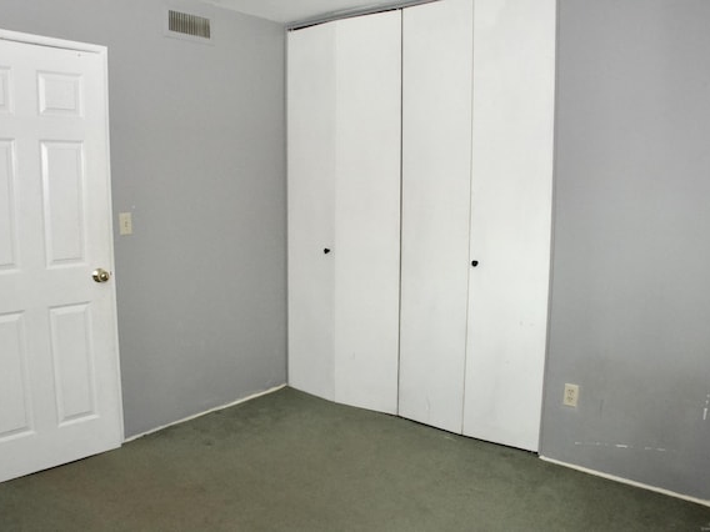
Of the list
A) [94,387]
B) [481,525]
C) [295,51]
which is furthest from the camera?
[295,51]

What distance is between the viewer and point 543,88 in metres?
2.80

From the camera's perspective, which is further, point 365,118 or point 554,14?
point 365,118

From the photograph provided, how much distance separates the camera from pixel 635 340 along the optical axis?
2.65 meters

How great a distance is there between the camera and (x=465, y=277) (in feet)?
10.2

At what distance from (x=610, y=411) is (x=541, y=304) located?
0.60 meters

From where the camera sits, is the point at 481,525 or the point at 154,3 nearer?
the point at 481,525

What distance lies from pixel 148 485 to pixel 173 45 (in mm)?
2286

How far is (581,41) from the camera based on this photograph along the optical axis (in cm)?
268

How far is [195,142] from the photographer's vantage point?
128 inches

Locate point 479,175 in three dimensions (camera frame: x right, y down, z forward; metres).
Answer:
(0.66, -0.48, 3.02)

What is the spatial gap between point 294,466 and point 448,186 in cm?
168

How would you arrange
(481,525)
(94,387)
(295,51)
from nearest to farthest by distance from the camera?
(481,525) → (94,387) → (295,51)

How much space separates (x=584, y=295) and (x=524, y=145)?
2.62ft

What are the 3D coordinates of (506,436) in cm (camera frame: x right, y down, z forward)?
(82, 92, 306)

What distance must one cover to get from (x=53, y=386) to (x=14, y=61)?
1.52 metres

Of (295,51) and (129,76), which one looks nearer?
(129,76)

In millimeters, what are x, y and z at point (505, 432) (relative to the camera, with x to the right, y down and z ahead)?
(809, 897, 3064)

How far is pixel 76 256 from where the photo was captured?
278cm

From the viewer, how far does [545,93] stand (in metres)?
2.79

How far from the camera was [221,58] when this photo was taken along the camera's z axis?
3.35 m

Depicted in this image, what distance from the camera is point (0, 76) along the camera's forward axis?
2.47 meters

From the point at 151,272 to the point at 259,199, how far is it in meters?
0.87
